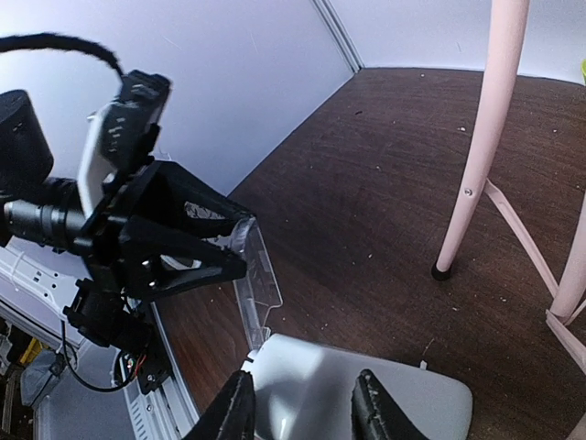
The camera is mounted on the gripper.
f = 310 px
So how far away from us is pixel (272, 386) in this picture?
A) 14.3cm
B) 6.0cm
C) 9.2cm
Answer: C
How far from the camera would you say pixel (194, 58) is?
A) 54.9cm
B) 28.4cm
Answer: A
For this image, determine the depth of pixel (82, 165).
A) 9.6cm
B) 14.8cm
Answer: B
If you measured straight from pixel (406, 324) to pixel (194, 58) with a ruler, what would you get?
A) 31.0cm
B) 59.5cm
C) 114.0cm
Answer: B
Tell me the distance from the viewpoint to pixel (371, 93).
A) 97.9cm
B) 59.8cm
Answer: B
